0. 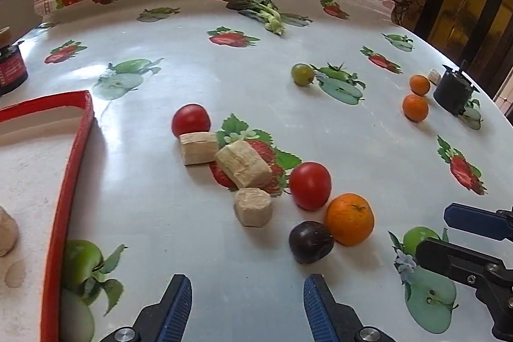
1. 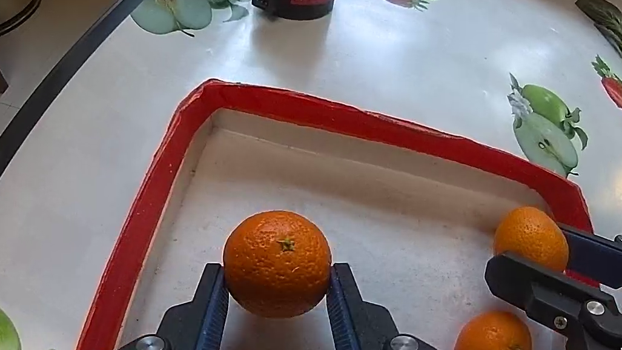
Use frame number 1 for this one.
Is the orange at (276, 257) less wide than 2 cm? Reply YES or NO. NO.
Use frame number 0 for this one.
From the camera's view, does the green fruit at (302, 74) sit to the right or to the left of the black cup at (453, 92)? Left.
